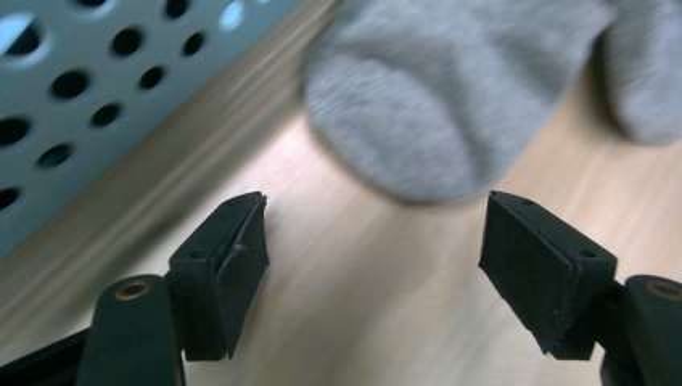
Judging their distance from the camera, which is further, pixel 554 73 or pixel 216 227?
pixel 554 73

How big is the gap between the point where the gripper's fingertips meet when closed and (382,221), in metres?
0.008

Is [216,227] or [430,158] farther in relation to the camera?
[430,158]

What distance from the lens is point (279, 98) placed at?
125 mm

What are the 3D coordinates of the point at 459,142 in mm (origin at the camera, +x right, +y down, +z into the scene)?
(44, -19, 131)

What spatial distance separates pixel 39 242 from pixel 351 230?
3.69 inches

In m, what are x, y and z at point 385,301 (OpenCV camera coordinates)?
(0.014, 0.035, 0.114)

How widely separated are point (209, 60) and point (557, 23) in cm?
12.9

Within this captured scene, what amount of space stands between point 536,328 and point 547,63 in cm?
10.4

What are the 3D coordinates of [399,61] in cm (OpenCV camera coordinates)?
(2.2, -4.9, 12.9)

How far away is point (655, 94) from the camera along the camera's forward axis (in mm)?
148

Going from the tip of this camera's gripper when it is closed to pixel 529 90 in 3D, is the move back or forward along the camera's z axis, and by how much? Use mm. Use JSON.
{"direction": "forward", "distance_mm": 23}

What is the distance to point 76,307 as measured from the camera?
100 millimetres

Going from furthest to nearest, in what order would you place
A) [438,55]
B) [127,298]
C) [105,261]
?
[438,55], [105,261], [127,298]

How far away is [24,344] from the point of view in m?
0.097

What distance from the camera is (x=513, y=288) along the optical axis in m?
0.084

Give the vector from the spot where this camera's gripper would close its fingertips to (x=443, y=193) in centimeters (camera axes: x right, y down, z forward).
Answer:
(2.7, -0.7, 1.2)

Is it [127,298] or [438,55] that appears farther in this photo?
[438,55]

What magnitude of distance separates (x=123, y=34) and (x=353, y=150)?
0.074 metres

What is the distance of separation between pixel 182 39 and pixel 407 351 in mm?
113

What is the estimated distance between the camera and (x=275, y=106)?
124mm

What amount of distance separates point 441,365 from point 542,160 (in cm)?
8.6

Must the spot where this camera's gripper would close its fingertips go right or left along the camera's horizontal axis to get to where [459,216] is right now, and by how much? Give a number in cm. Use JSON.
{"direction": "right", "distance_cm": 3.3}

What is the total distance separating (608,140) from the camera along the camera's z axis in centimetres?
14.2

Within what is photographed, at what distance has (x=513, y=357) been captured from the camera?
0.116 meters

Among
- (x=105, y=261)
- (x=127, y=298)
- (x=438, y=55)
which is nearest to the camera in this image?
(x=127, y=298)

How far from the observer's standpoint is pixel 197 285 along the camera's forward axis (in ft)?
0.212
